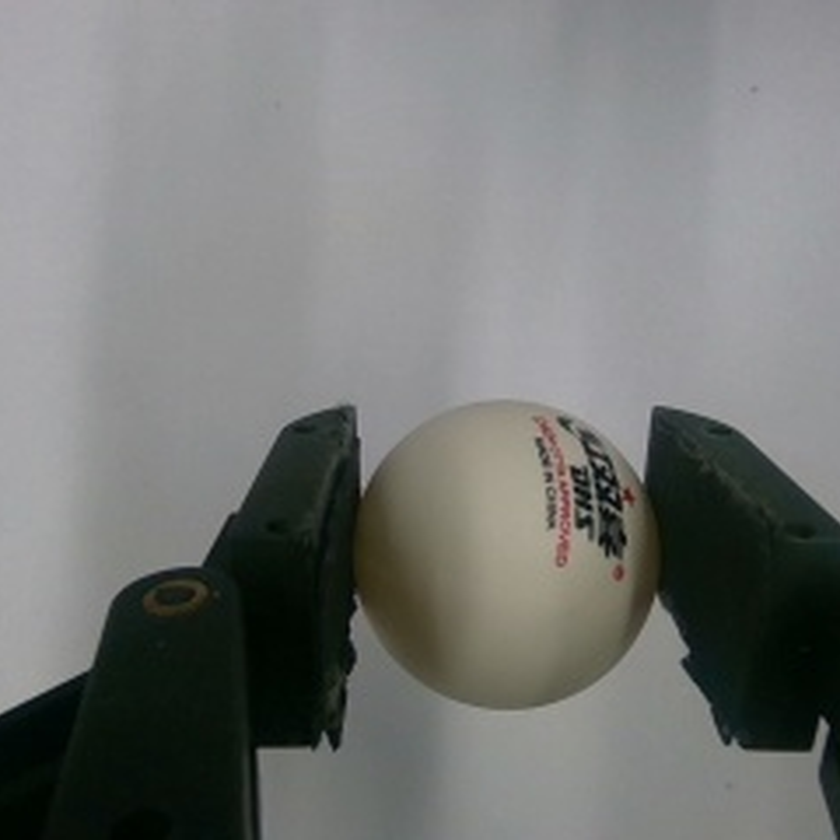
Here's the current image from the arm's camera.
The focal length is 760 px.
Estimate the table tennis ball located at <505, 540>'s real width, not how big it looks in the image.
0.033 meters
